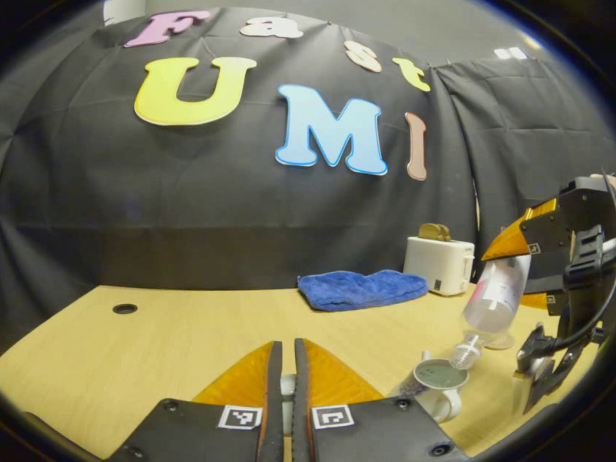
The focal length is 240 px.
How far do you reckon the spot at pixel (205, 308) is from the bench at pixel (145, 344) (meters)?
0.191
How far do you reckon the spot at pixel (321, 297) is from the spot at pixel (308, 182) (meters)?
0.351
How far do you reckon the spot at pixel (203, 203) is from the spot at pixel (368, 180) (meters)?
0.505
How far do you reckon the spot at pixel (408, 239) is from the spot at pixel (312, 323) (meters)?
0.511
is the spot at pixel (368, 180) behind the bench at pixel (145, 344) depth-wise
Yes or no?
Yes
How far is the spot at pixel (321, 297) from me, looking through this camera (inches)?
20.2
